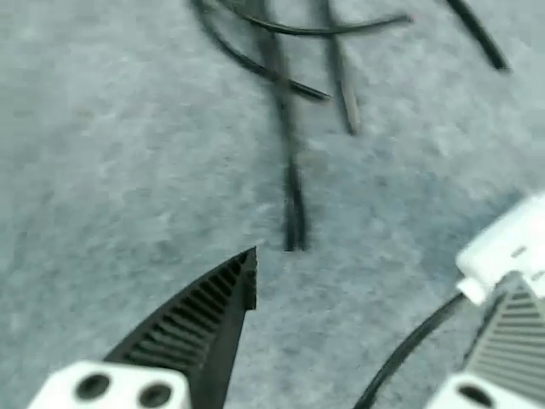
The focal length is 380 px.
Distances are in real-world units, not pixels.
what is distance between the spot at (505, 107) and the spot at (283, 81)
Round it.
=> about 4 inches
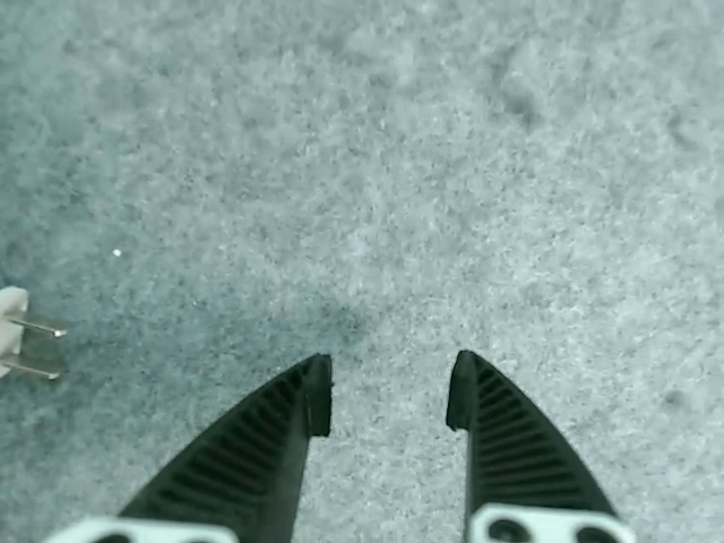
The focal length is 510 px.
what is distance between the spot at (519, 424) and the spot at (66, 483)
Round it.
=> about 5 inches
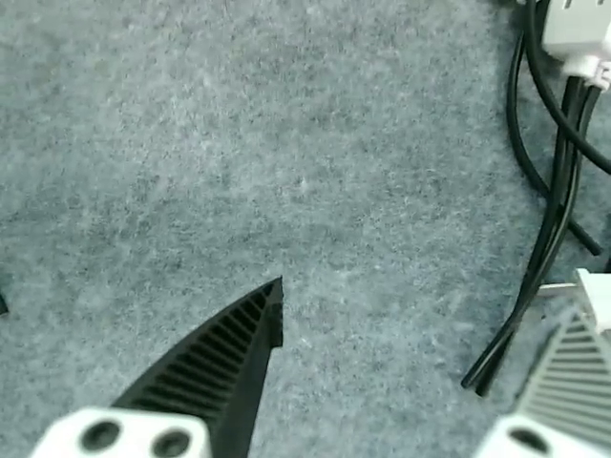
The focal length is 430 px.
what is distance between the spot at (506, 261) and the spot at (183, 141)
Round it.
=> about 6 inches
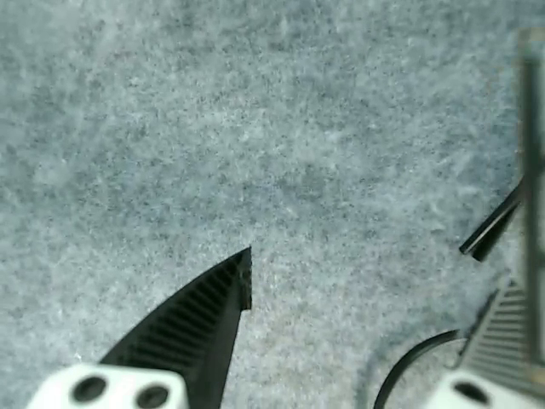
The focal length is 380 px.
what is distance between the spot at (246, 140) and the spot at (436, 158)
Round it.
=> about 3 inches
